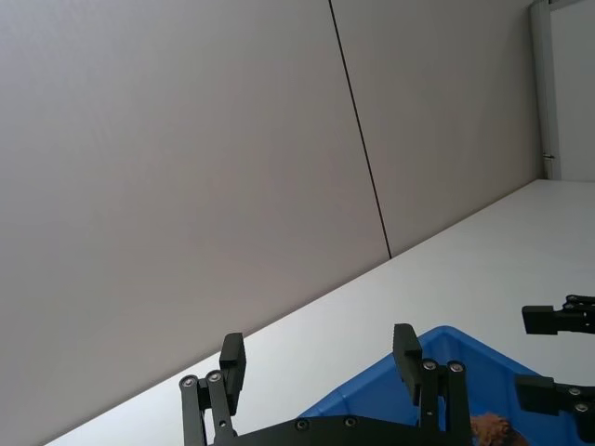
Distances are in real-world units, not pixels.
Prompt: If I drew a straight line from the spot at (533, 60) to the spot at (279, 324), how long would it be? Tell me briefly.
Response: Straight line: 27.8 inches.

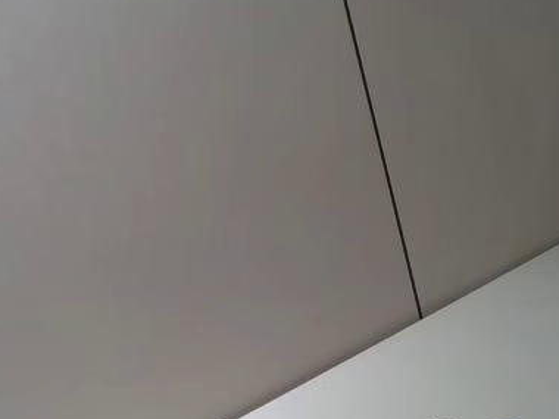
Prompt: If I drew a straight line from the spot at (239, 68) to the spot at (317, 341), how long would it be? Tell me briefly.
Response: Straight line: 11.0 inches.

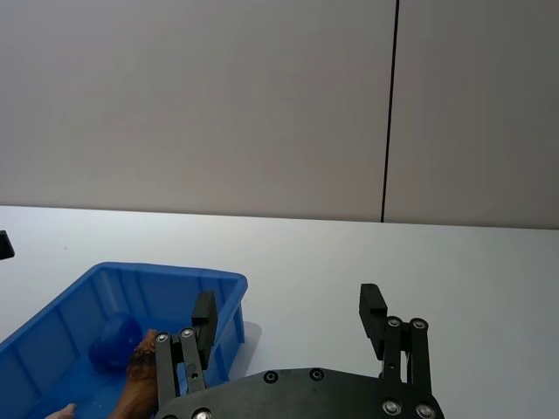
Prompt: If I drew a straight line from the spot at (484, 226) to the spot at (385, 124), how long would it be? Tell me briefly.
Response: Straight line: 8.9 inches.

